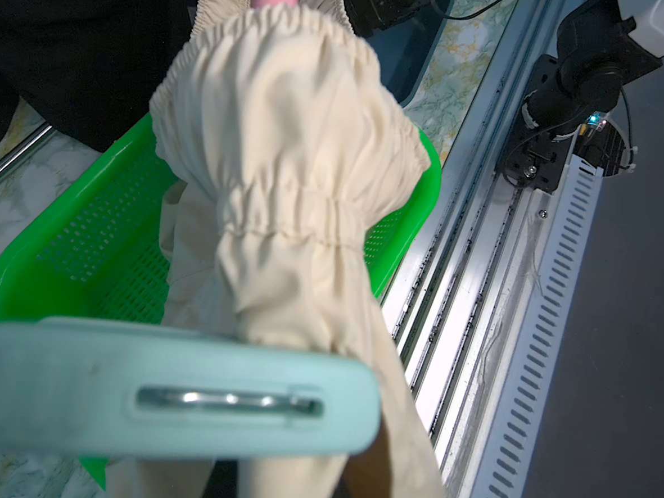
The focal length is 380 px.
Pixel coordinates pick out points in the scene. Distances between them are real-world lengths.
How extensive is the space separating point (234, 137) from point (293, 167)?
1.4 centimetres

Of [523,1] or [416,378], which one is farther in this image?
[523,1]

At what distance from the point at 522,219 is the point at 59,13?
52.4cm

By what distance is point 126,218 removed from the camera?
372 mm

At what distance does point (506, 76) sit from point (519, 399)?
39.4 centimetres

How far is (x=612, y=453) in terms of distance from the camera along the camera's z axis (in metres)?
0.425

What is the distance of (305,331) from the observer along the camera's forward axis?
0.066m

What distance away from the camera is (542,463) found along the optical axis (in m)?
0.409

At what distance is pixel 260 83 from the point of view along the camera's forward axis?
0.074 metres

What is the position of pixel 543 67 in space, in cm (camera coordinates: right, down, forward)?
(28.5, -23.7, 55.8)

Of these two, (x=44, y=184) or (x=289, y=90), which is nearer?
(x=289, y=90)

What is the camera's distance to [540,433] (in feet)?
1.371

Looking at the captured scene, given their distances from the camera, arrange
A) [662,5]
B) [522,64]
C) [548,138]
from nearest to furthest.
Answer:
[662,5] → [548,138] → [522,64]

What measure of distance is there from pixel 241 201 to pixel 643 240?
57.3cm

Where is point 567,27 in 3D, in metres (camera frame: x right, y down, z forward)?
(0.245, -0.223, 0.429)

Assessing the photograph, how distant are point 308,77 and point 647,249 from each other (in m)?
0.558

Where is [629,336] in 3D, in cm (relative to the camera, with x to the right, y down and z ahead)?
(30.3, 8.3, 46.6)

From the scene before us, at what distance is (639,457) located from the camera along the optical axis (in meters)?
0.428

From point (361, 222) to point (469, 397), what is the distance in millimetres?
382

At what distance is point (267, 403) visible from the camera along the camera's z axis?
5.8 centimetres

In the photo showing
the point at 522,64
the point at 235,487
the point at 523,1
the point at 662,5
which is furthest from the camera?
the point at 523,1

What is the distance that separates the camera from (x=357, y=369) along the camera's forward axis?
0.215 feet
